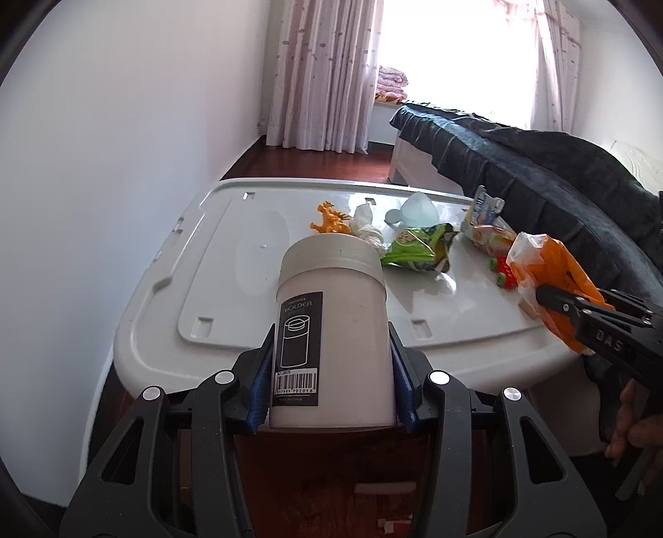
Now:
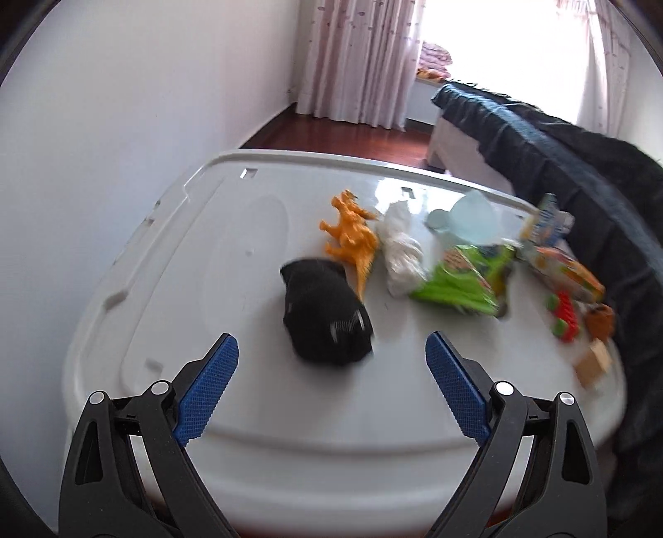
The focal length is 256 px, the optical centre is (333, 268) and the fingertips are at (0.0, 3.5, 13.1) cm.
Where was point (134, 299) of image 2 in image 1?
[177, 282]
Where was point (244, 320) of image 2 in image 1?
[268, 285]
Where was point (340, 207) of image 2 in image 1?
[323, 211]
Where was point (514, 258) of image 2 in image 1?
[452, 232]
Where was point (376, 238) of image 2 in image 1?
[350, 229]
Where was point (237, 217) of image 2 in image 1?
[249, 225]
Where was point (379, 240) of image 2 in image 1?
[352, 231]
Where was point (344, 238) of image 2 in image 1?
[329, 230]
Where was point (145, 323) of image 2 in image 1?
[193, 296]
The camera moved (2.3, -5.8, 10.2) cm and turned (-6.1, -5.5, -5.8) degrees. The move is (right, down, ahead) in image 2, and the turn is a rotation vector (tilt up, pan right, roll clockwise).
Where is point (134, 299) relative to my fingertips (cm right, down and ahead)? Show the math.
Match in image 1: (177, 282)
Lens distortion: too large to triangulate
Depth ≈ 17.8 cm
Right of the camera ≈ -18.0 cm
Down from the camera ≈ 2.7 cm
From the fingertips = (right, down, depth) - fingertips = (-18.0, 2.7, 17.8) - (0.0, 3.5, 13.1) = (-18.0, -0.8, 4.7) cm
If I closed now, would that point be between the fingertips? no
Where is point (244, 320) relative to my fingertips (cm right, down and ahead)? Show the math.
Match in image 1: (268, 285)
Lens distortion: small
With the camera's turn undone = (268, 285) rotated by (6.1, 5.5, 5.8) degrees = (294, 252)
Shift in y = 252 - 320 = -68 px
Pixels from centre = 252 - 268 = -16 px
Depth = (focal length * move down - pixels from centre * move ahead) / shift = (256 * (-5.8) - (-16) * 10.2) / (-68) = (-1484.8 - (-163.2)) / (-68) = -1321.6 / (-68) = 19.4 cm
Right of the camera ≈ -7.2 cm
Down from the camera ≈ 4.2 cm
From the fingertips = (right, down, depth) - fingertips = (-7.2, 4.2, 19.4) - (0.0, 3.5, 13.1) = (-7.2, 0.7, 6.3) cm
If I closed now, would that point be between the fingertips? no
